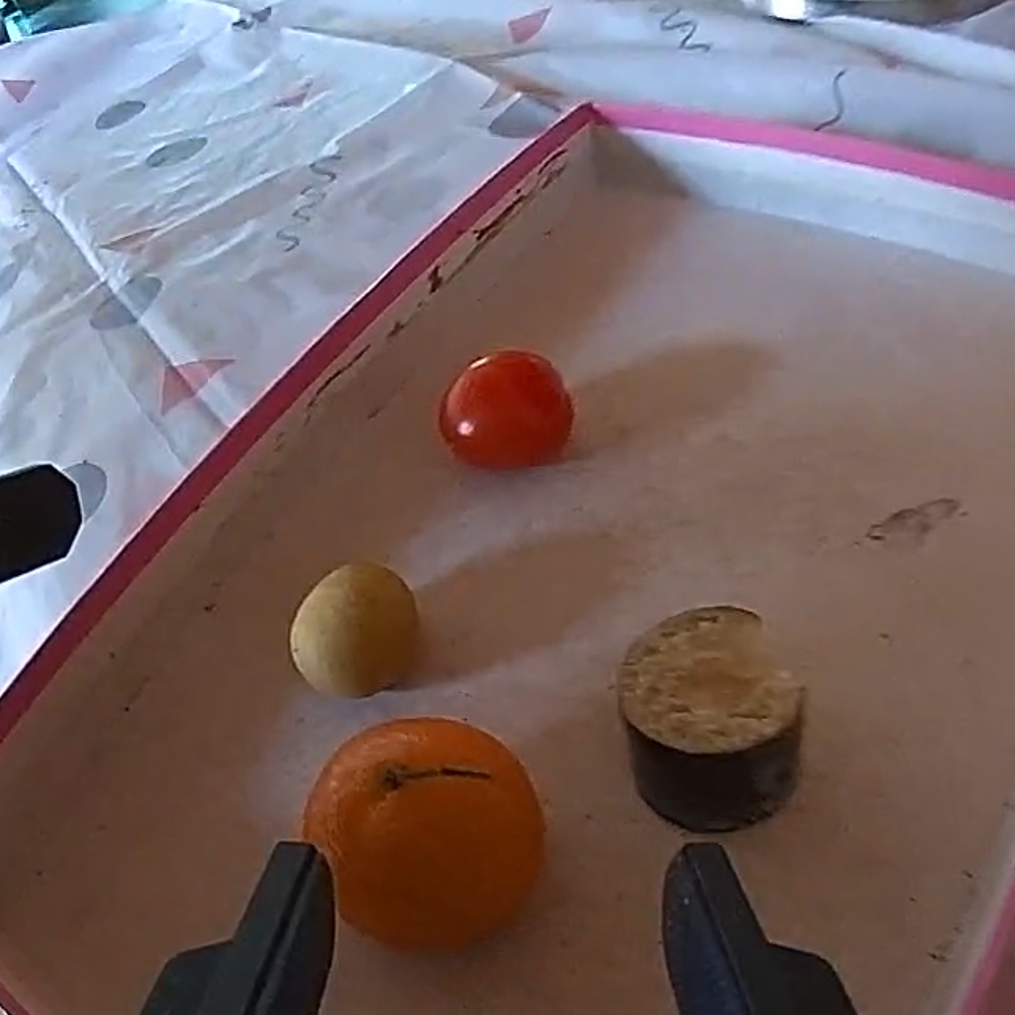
Operator: Give me the width of the potato near (355, 635), please. Give it in inches. Round it.
Robot: 1
